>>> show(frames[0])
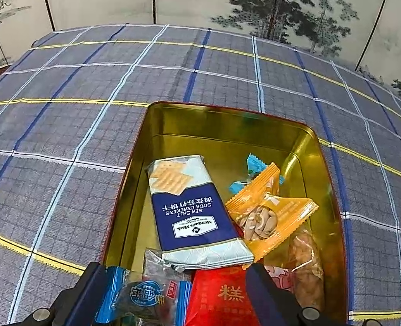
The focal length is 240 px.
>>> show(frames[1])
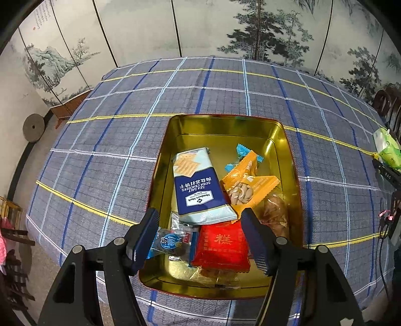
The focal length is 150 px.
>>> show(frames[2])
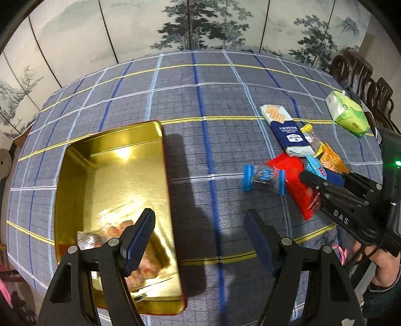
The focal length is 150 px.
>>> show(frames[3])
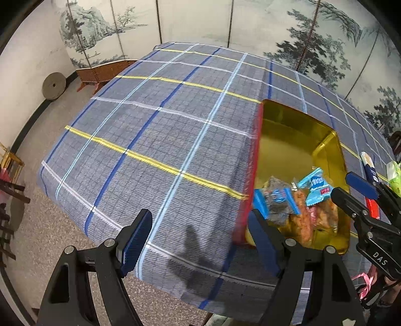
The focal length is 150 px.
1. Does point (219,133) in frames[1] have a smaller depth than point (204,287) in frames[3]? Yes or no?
No.
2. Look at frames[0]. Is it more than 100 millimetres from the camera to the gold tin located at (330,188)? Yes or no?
Yes.
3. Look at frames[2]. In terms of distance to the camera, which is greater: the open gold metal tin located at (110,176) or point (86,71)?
Point (86,71).
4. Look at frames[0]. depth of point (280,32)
880 millimetres.
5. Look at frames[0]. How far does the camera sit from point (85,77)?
354 millimetres.
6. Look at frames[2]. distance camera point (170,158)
228 millimetres.
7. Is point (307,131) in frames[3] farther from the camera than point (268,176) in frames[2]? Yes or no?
Yes.
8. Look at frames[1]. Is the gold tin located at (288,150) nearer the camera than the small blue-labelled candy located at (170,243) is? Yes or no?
No.
